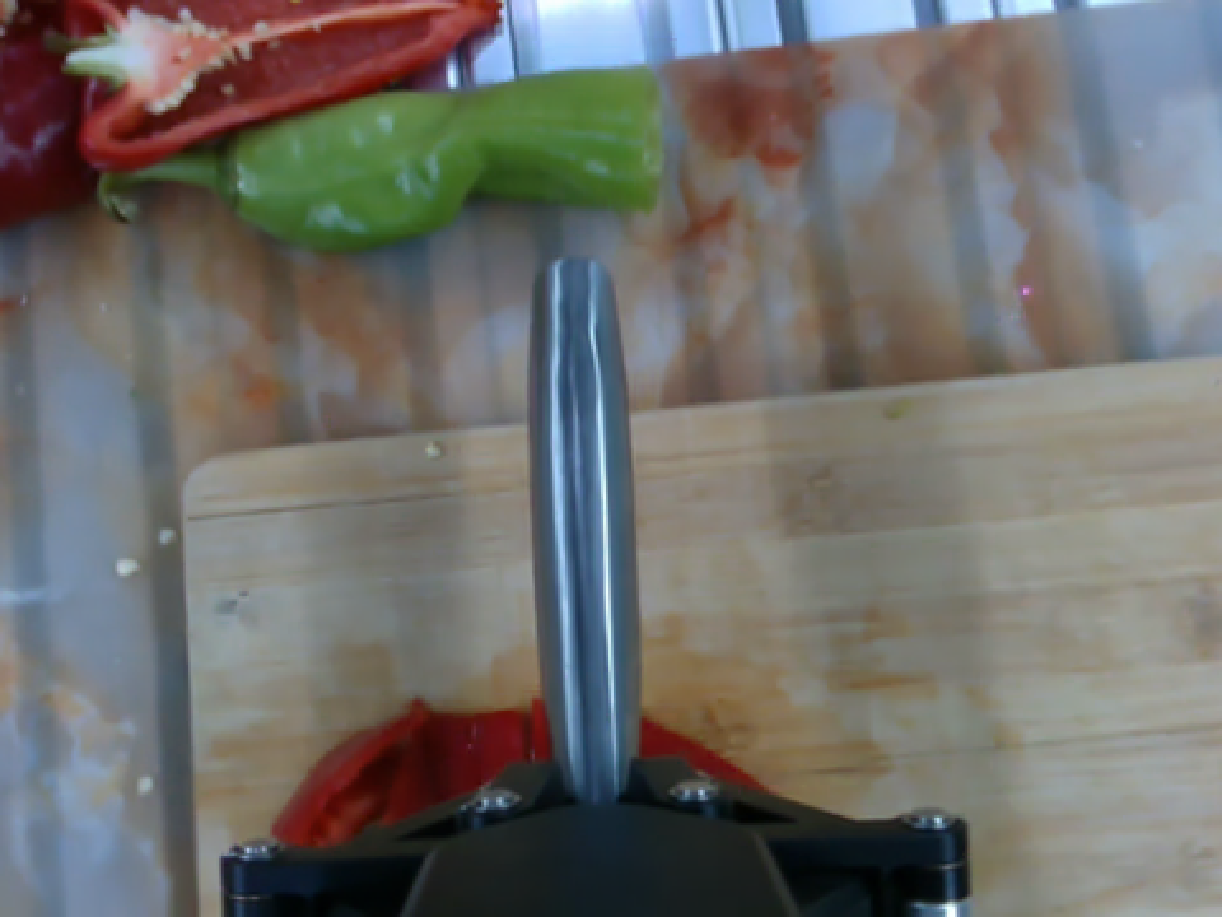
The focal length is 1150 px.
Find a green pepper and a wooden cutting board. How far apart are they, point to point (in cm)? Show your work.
Green pepper: pixel (355, 177), depth ≈ 31.7 cm
Wooden cutting board: pixel (1029, 589), depth ≈ 30.1 cm
Gap across the image ≈ 21.2 cm
Depth gap = 31.7 - 30.1 = 1.6 cm
Distance = √(gap across the image² + depth gap²) = √(21.2² + 1.6²) = 21.3 cm
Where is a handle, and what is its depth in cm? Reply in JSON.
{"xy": [586, 632], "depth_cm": 15.5}
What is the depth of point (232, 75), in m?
0.316
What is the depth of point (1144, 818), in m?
0.292
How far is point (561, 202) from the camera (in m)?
0.332
